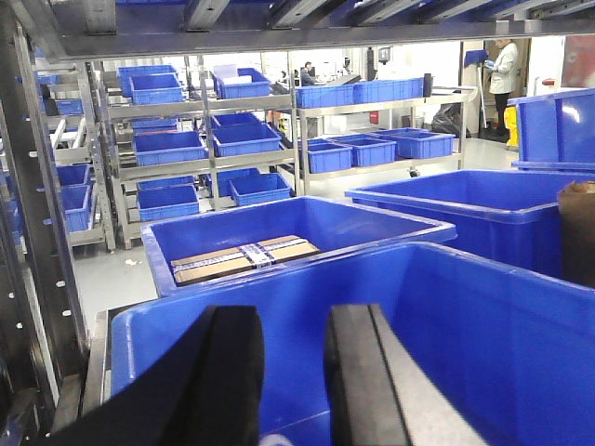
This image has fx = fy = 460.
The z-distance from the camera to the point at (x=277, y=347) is 461 millimeters.
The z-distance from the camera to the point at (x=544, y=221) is 607 millimeters.
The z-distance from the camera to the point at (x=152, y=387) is 81 millimeters.
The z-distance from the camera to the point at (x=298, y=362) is 471 millimeters.
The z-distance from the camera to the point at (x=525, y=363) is 379 millimeters.
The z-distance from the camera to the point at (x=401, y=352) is 91 millimeters.
